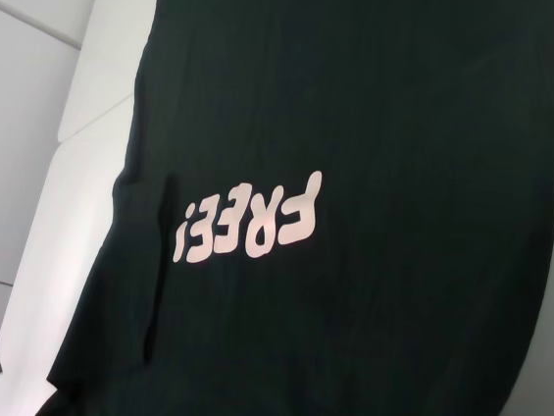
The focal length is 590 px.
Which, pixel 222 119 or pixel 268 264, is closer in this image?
pixel 268 264

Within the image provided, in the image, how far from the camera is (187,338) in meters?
0.425

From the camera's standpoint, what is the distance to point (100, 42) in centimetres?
87.0

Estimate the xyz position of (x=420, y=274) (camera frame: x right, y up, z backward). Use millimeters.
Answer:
(69, -32, -284)

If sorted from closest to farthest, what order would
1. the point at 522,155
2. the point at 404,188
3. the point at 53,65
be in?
1. the point at 522,155
2. the point at 404,188
3. the point at 53,65

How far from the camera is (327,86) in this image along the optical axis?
1.301 ft

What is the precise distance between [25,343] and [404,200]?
54.9 centimetres

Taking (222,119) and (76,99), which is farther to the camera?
(76,99)

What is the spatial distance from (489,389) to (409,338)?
46 mm

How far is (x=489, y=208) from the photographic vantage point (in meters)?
0.266

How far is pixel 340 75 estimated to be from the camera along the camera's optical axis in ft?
1.276

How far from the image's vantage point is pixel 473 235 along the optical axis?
268 mm

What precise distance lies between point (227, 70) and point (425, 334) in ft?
1.060

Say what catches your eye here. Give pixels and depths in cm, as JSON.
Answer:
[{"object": "shirt", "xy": [355, 129], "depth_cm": 35.9}]

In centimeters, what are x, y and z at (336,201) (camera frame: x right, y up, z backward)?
(3.5, 0.4, -34.9)

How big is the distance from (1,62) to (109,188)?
39.0 centimetres

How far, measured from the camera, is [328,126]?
380 mm

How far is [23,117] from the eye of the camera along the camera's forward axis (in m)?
0.927
